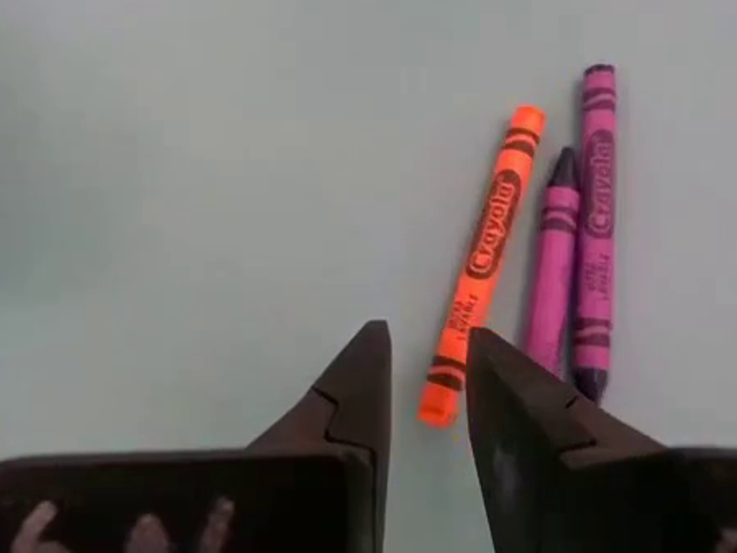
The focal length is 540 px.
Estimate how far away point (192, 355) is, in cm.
12.3
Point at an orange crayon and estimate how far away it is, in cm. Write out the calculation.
Location: (470, 304)
Opposite edges: (433, 423), (530, 106)
Size in pixels = √((530 - 433)² + (423 - 106)²) = 332 px
Physical size ≈ 8.0 cm
Distance = focal length × physical size / size in pixels = 540 × 8.0 / 332 = 13.0 cm
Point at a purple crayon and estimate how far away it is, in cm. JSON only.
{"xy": [558, 227], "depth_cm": 12.5}
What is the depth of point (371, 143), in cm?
13.6
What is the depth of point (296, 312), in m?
0.125
